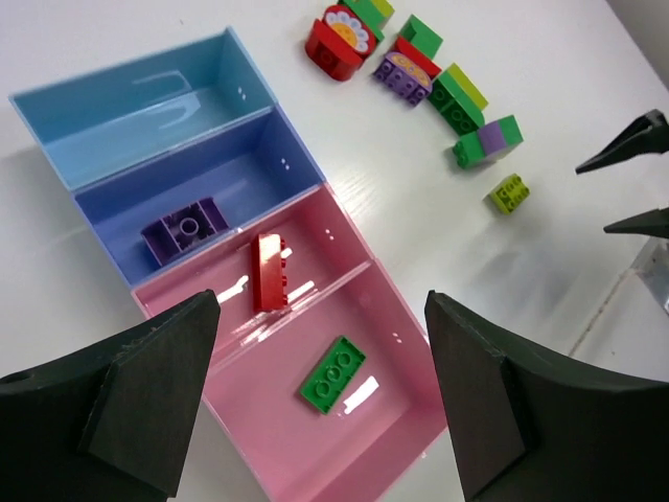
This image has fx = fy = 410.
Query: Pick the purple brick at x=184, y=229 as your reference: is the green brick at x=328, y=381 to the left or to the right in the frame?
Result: right
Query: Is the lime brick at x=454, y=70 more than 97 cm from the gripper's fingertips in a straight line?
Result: no
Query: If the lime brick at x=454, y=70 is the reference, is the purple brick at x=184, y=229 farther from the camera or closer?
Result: closer
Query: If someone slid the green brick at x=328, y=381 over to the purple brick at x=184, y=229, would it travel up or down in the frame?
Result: up
